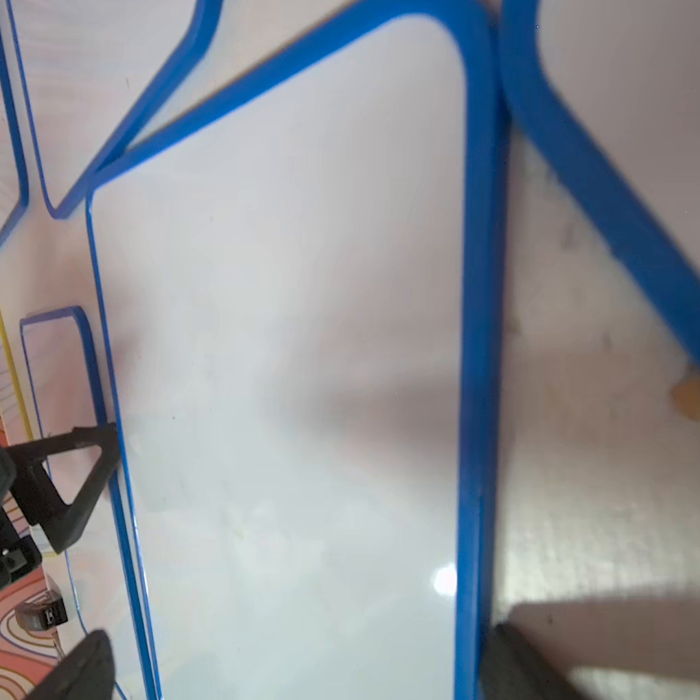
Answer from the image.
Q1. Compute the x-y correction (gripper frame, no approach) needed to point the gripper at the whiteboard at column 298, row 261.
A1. left by 0.2 centimeters, up by 6.2 centimeters

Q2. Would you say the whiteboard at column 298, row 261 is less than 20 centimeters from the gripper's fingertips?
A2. yes

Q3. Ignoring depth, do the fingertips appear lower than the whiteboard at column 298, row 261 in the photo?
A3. yes

